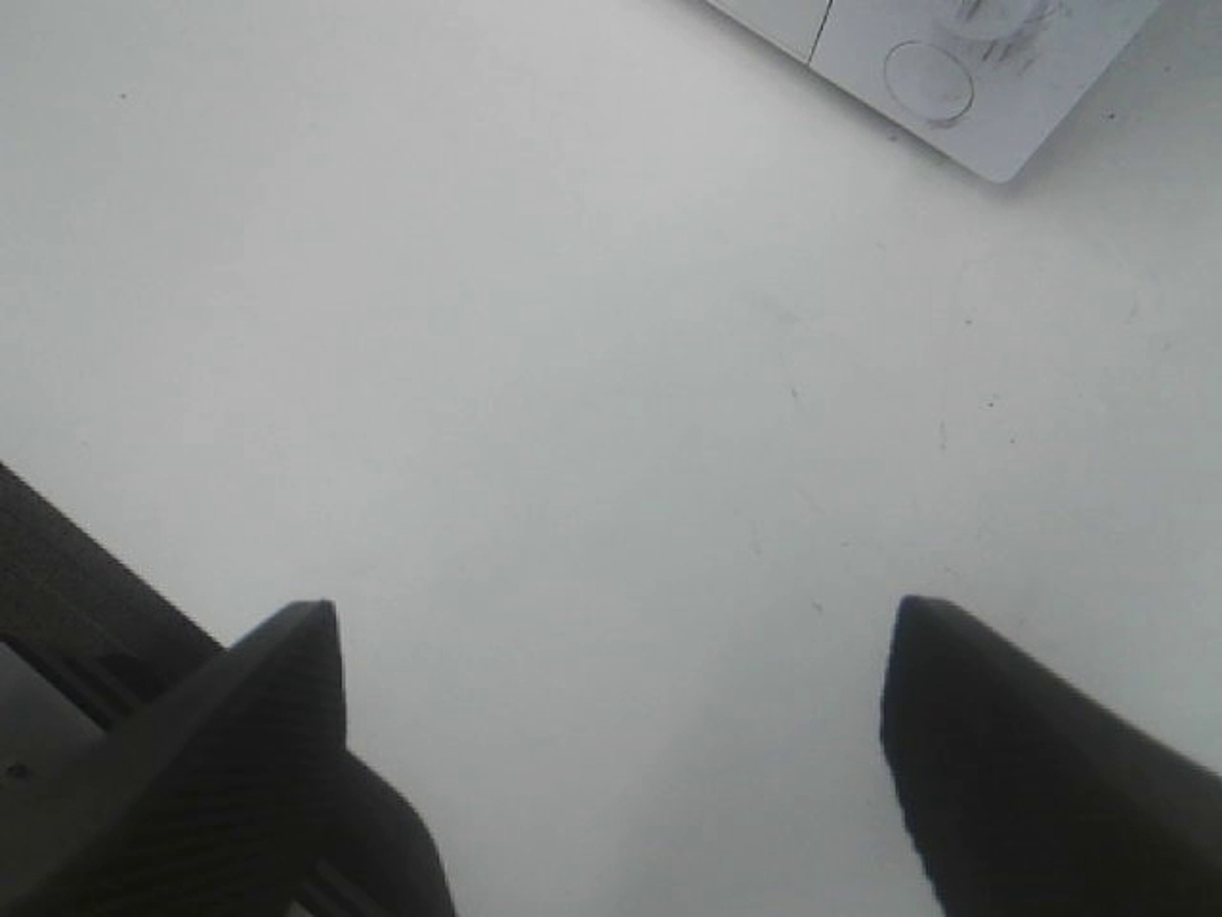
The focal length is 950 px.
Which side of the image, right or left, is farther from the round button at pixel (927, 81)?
left
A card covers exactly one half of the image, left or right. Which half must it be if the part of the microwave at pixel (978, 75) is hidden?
right
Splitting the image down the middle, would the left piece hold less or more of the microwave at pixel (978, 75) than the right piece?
less
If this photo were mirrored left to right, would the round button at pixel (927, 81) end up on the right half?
no
